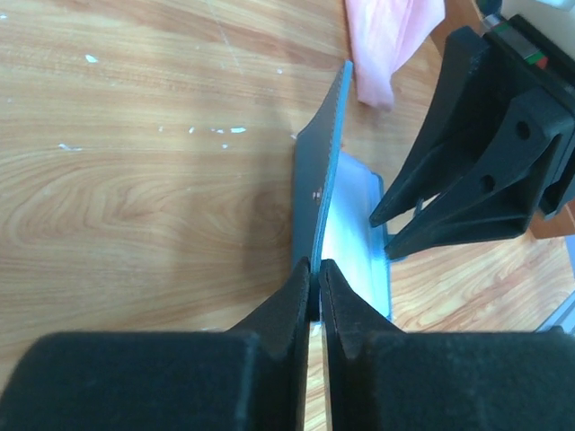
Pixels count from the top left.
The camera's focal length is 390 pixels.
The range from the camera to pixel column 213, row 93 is 20.0 cm.
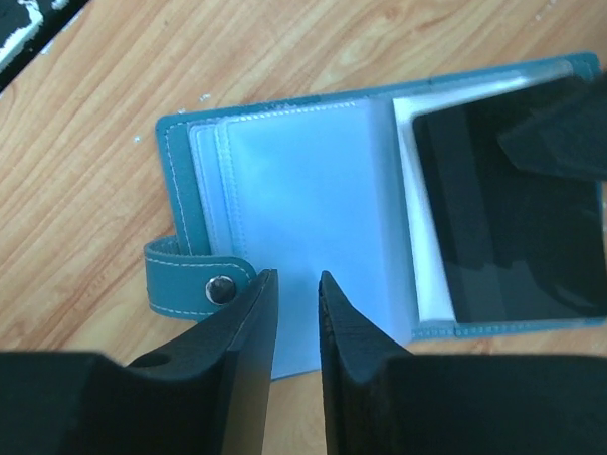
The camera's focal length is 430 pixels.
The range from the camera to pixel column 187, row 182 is 14.9 cm.
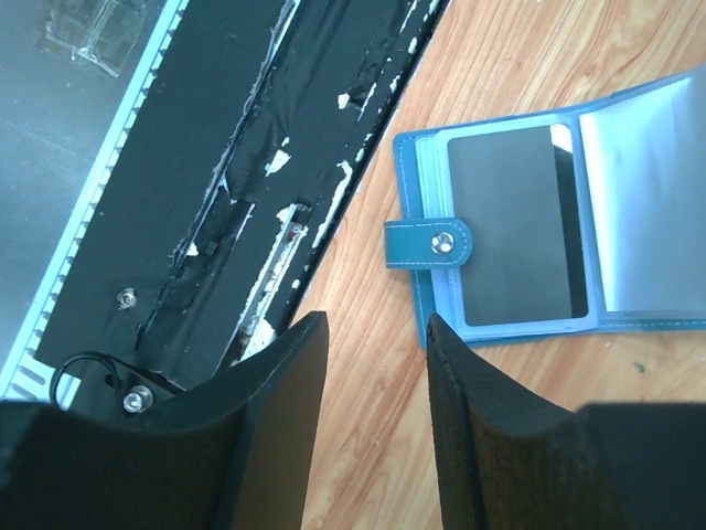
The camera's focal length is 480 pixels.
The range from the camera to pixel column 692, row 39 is 19.9 cm.
